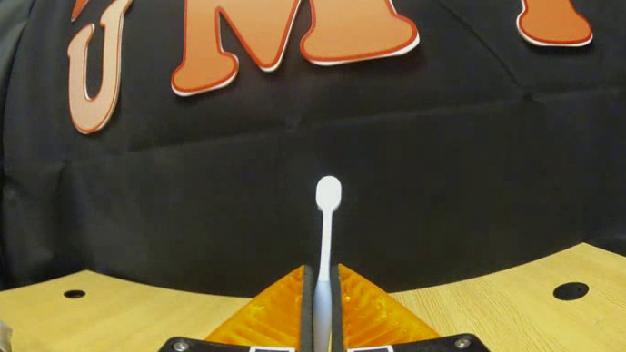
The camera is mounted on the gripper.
Q1. Pixel <136, 195> vs pixel <383, 285>: is the first one nearer the camera?
A1. no

Q2. So how far away from us is pixel <170, 249> in this picture? Tell me briefly.
A2. Maybe 491mm.

Q3. distance from camera to pixel <150, 242>? Tell me briefly.
A3. Close to 503mm.

Q4. Estimate the camera's range to pixel <429, 212>. Tell me briefly.
A4. 373mm.

